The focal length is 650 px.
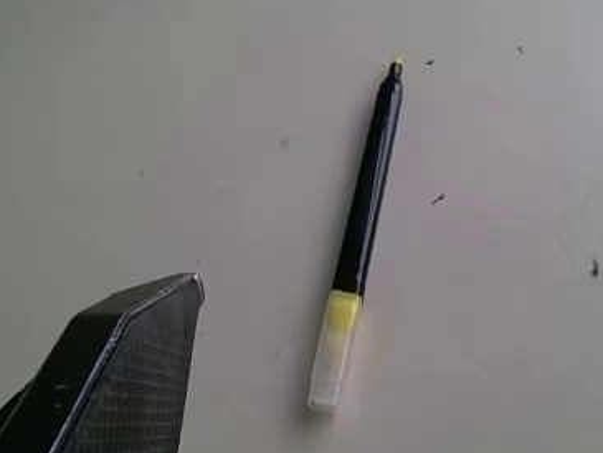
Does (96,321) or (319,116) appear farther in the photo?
(319,116)

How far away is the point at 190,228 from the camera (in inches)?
8.55

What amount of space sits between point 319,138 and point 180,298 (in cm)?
14.1

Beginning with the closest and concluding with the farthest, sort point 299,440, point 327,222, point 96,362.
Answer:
point 96,362, point 299,440, point 327,222

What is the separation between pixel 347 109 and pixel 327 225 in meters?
0.048

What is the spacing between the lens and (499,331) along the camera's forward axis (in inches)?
6.99

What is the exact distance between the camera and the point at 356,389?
0.579 ft

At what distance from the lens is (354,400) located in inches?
6.88

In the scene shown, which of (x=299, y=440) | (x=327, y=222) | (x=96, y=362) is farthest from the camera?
(x=327, y=222)

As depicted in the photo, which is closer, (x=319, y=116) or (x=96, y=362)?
(x=96, y=362)

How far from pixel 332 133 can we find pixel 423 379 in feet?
0.308

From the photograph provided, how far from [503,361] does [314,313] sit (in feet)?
0.181

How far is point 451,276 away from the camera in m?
0.190

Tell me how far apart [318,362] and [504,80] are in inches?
4.69

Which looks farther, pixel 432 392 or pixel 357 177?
pixel 357 177

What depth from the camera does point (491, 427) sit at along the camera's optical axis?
16.3 centimetres

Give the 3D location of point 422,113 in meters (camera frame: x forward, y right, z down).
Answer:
(0.225, 0.042, -0.039)

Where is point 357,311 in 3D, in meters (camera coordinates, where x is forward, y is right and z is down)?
(0.188, 0.016, 0.025)

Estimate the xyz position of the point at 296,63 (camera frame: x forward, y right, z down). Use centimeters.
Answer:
(25.0, -0.2, -6.1)

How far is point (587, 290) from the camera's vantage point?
0.178 metres

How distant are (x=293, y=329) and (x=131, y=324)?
0.117m

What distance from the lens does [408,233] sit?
7.89 inches

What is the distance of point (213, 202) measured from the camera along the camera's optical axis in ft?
0.727
